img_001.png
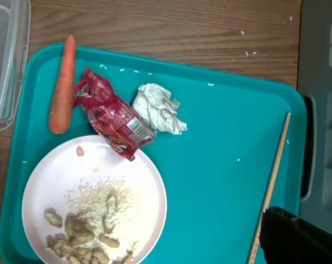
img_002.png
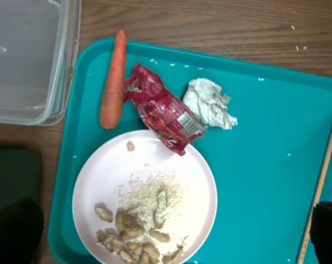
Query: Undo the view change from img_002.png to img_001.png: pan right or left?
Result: Left
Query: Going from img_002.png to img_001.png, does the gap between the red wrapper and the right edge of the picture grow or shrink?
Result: Grow
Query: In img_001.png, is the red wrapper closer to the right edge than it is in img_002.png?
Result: No
